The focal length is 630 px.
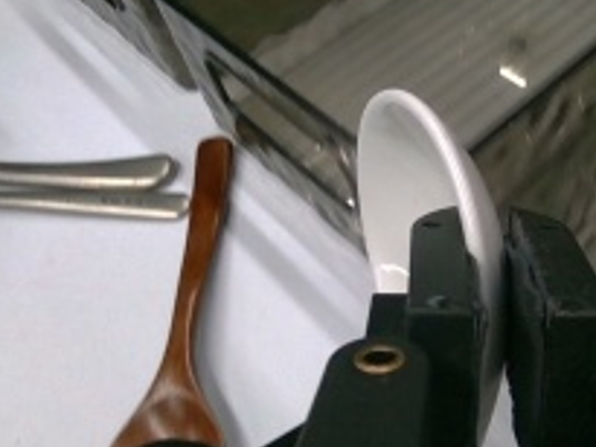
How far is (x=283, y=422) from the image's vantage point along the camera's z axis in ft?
0.695

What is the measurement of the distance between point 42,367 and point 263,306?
8.1cm

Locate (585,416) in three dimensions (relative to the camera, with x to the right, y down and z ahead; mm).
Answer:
(33, 23, 69)

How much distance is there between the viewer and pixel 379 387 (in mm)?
64

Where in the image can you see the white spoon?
(414, 178)

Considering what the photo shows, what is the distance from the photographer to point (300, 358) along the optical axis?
0.732ft

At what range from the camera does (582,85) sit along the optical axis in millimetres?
177

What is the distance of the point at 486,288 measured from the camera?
8.7cm

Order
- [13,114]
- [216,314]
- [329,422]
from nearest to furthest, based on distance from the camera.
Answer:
[329,422] → [216,314] → [13,114]

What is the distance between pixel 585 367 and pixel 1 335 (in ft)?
0.792

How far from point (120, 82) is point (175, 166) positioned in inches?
2.87

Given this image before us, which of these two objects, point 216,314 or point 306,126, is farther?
point 216,314

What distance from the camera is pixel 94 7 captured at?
0.367 m

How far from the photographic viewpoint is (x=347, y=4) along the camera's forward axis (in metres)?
0.316

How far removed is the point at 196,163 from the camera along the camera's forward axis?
281 millimetres

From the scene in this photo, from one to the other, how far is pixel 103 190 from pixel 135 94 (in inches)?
2.50

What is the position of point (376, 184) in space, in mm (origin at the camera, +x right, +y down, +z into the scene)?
(22, -11, 174)

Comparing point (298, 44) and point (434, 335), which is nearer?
point (434, 335)
